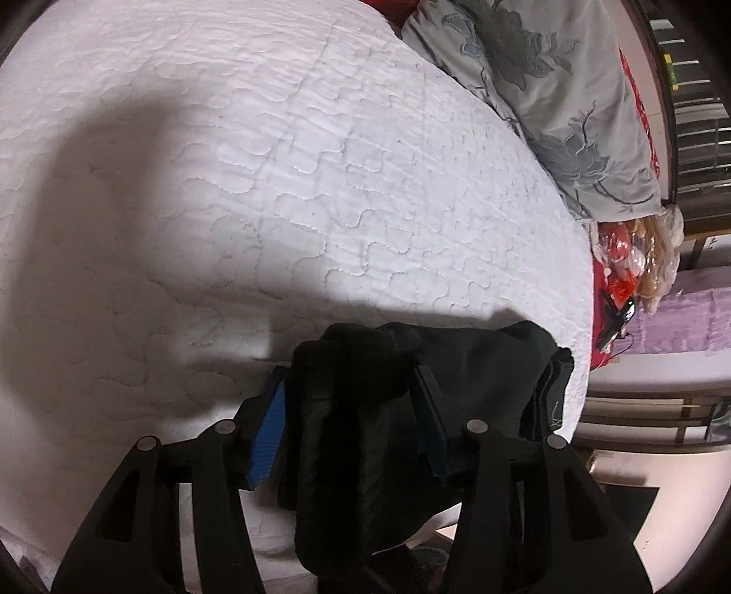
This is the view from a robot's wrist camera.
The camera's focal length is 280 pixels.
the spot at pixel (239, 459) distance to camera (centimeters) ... 6.4
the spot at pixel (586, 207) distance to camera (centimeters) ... 43.3
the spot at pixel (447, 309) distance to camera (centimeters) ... 18.3
